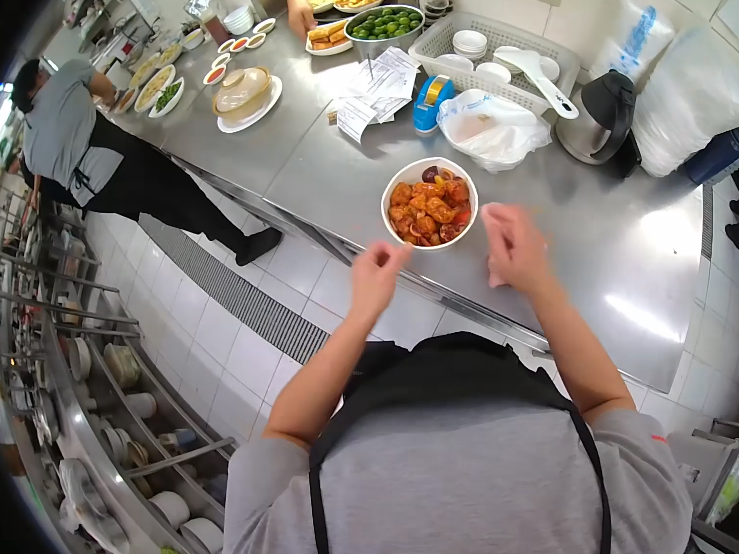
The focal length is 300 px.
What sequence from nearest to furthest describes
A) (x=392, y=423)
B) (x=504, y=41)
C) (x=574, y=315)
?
(x=392, y=423)
(x=574, y=315)
(x=504, y=41)

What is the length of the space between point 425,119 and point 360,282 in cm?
32.7

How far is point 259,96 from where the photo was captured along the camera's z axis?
1.910ft

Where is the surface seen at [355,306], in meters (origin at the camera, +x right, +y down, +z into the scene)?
(-0.018, 0.037, 0.379)

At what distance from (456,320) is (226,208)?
141.6 centimetres

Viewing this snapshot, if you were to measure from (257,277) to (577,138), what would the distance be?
1546 millimetres

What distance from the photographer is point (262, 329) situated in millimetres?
1500

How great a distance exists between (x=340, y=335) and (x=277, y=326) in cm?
120.1

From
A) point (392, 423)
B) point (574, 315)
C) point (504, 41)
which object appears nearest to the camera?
point (392, 423)

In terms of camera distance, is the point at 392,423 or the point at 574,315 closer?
the point at 392,423

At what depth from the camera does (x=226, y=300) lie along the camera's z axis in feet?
5.222

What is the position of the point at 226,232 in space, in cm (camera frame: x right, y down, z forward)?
(-79.0, -23.3, 149.5)

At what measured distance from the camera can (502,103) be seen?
1.448 ft

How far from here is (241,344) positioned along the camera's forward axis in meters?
1.495

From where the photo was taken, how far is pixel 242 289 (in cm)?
159.7

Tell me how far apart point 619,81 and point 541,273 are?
1.168 ft

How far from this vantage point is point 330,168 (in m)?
0.557

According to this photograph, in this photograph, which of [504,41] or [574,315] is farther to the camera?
[504,41]

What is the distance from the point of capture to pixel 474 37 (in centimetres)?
47.0

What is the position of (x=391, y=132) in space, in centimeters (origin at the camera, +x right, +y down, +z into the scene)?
(3.5, -28.0, 53.5)

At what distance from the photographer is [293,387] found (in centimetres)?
35.7

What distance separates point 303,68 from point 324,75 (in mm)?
95
